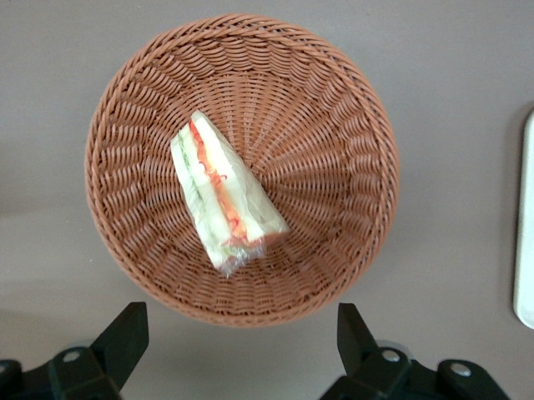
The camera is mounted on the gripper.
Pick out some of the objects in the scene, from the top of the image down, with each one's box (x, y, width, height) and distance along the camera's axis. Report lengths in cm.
brown wicker basket: [85, 14, 313, 313]; 32.3 cm
wrapped sandwich: [171, 111, 118, 165]; 24.5 cm

